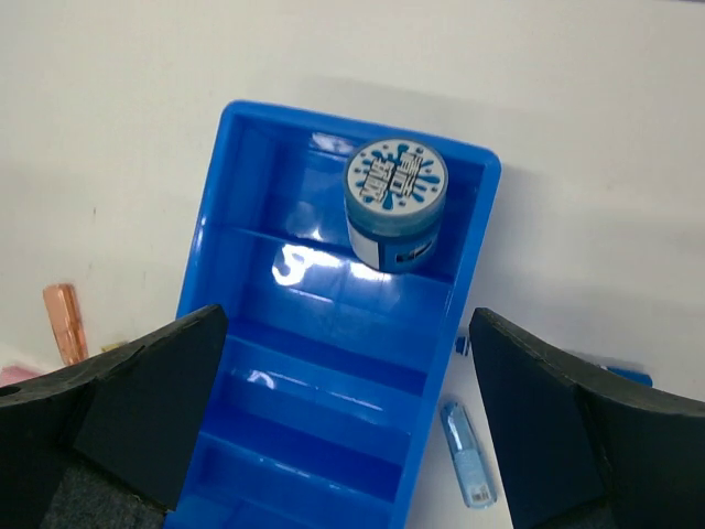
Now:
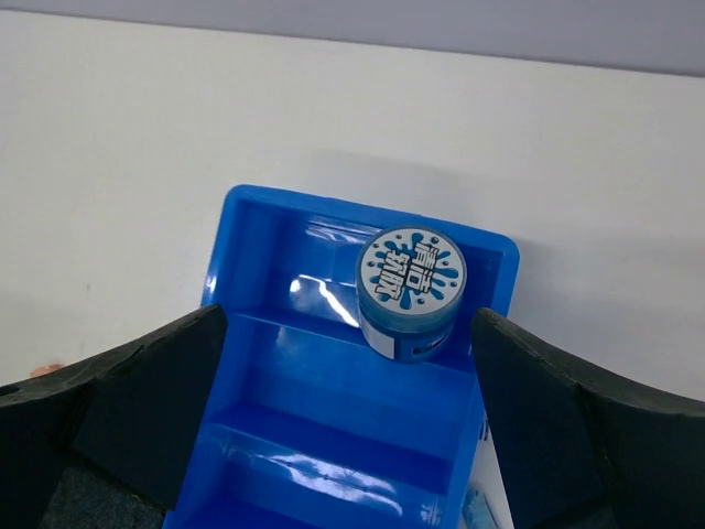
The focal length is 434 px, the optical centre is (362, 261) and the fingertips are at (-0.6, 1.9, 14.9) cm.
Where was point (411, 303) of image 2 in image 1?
[393, 204]
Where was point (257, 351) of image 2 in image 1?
[254, 269]
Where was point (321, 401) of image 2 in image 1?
[313, 316]
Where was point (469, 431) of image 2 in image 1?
[444, 343]
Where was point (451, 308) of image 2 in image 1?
[431, 211]
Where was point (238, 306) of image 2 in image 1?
[236, 220]
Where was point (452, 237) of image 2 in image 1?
[437, 149]
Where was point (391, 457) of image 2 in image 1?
[373, 368]
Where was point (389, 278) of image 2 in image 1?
[374, 182]
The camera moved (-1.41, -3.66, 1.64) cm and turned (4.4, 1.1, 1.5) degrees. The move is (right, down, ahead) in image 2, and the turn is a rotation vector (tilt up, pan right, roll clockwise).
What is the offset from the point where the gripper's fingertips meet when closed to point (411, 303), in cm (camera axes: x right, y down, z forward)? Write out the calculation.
In image 1: (393, 204)
Lens distortion: small
With the camera's turn undone = (393, 204) rotated by (-4.4, -1.1, -1.5) degrees = (383, 237)
Parallax in y = 237 − 303 = -66 px
Pixels from centre = 237 − 261 = -24 px
Depth = (focal length × move down − pixels from centre × move ahead) ÷ parallax = (434 × (-3.66) − (-24) × 1.64) ÷ (-66) = (-1588.44 − (-39.36)) ÷ (-66) = -1549.08 ÷ (-66) = 23.5 cm
Right of the camera = (x − centre x) × depth ÷ focal length = (411 − 362) × 23.5 ÷ 434 = 2.7 cm
Down from the camera = (y − centre y) × depth ÷ focal length = (303 − 261) × 23.5 ÷ 434 = 2.3 cm
Offset = (right, down, depth) − fingertips = (2.7, 2.3, 23.5) − (-0.6, 1.9, 14.9) = (3.3, 0.4, 8.6) cm
If I closed now, would that point be between the fingertips? no
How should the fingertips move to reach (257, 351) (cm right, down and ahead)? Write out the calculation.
In image 1: (254, 269)
Lens distortion: small
With the camera's turn undone = (254, 269) rotated by (-4.4, -1.1, -1.5) degrees = (245, 306)
Parallax in y = 306 − 351 = -45 px
Pixels from centre = 306 − 261 = 45 px
Depth = (focal length × move down − pixels from centre × move ahead) ÷ parallax = (434 × (-3.66) − 45 × 1.64) ÷ (-45) = (-1588.44 − 73.8) ÷ (-45) = -1662.24 ÷ (-45) = 36.9 cm
Right of the camera = (x − centre x) × depth ÷ focal length = (257 − 362) × 36.9 ÷ 434 = -8.9 cm
Down from the camera = (y − centre y) × depth ÷ focal length = (351 − 261) × 36.9 ÷ 434 = 7.7 cm
Offset = (right, down, depth) − fingertips = (-8.9, 7.7, 36.9) − (-0.6, 1.9, 14.9) = (-8.3, 5.8, 22.0) cm
If I closed now, would that point be between the fingertips? no
